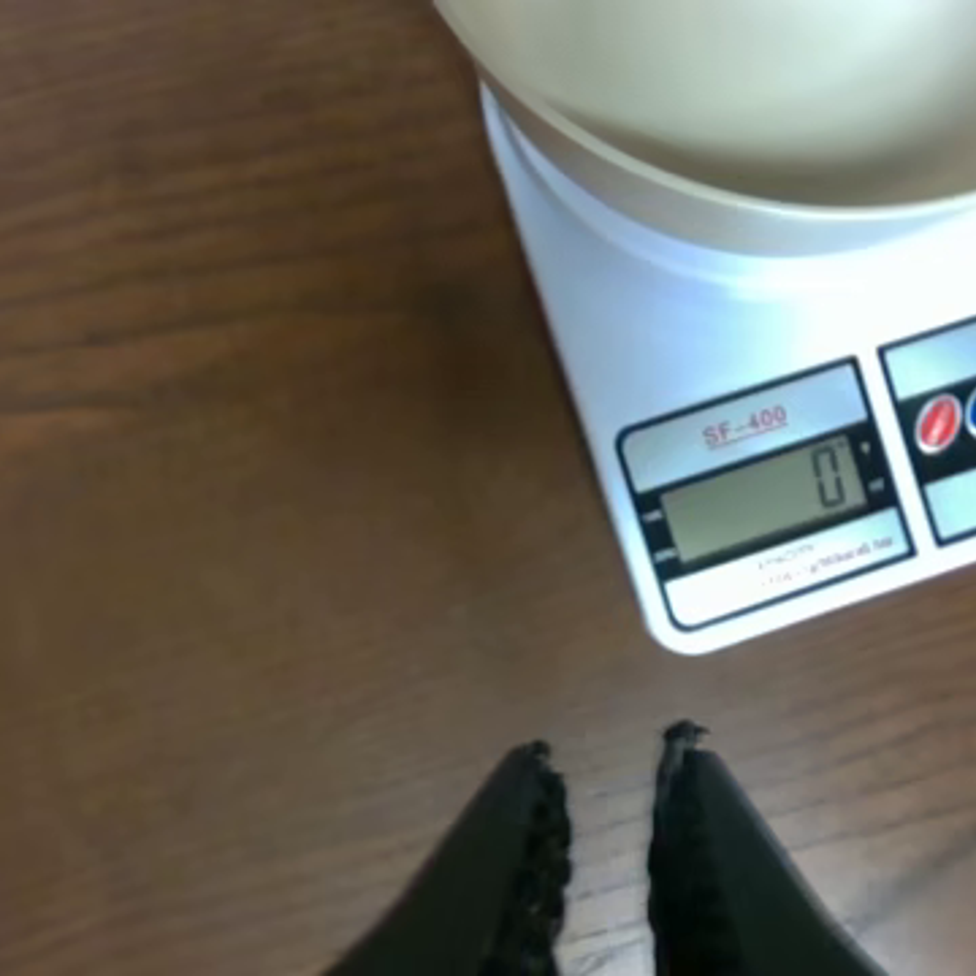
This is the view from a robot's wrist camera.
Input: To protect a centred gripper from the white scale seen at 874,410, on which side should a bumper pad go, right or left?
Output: right
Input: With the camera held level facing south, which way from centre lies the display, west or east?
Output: west
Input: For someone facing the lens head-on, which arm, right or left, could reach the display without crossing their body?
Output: left
